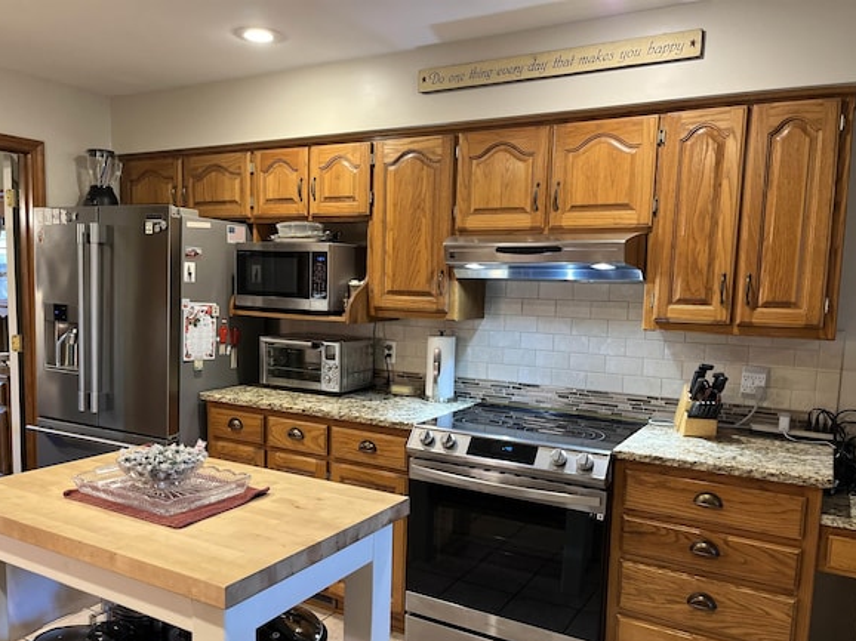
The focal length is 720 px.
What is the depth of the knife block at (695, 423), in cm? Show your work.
Edge pixels: (679, 398), (715, 436)
Real span ≈ 20.1 cm
Apparent span = √((715 − 679)² + (436 − 398)²) = 52 px
Depth = focal length × real span ÷ apparent span = 720 × 20.1 ÷ 52 = 278.3 cm
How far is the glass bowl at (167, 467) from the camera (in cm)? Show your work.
Edge pixels: (117, 464), (207, 457)
Real span ≈ 21.7 cm
Apparent span = √((207 − 117)² + (464 − 457)²) = 90 px
Depth = focal length × real span ÷ apparent span = 720 × 21.7 ÷ 90 = 173.6 cm
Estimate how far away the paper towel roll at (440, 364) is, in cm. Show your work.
Edge pixels: (441, 335), (439, 402)
Real span ≈ 31.8 cm
Apparent span = √((441 − 439)² + (402 − 335)²) = 67 px
Depth = focal length × real span ÷ apparent span = 720 × 31.8 ÷ 67 = 341.7 cm
